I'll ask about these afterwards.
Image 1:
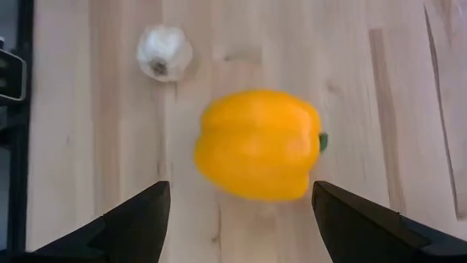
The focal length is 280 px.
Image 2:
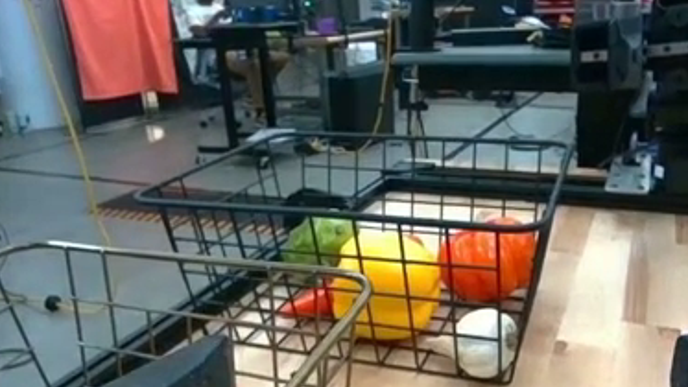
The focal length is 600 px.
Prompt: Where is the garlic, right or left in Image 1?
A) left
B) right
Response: A

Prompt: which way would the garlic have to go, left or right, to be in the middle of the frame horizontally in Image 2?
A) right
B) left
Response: B

